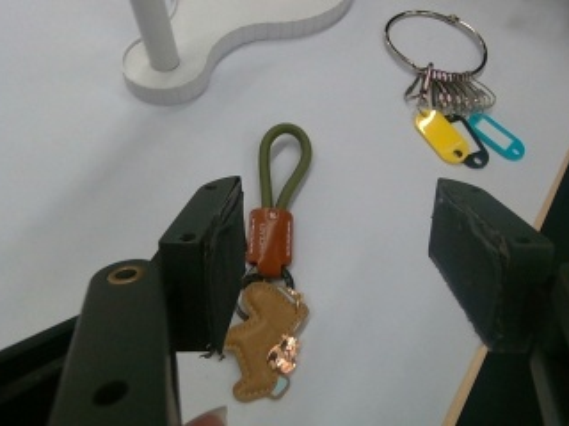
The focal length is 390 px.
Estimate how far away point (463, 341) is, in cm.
21.9
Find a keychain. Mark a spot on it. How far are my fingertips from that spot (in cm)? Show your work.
Where the fingertips would meet: at (331, 196), depth ≈ 10.8 cm
Keychain: at (260, 339), depth ≈ 19.5 cm
Ahead = object depth - fingertip depth = 19.5 - 10.8 = 8.7 cm
Right of the fingertips ≈ -3.2 cm
Down from the fingertips ≈ 6.9 cm
Distance = sqrt(ahead^2 + right^2 + down^2) = sqrt(8.7^2 + (-3.2)^2 + 6.9^2) = 11.6 cm
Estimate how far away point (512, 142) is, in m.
0.286
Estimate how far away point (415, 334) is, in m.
0.217
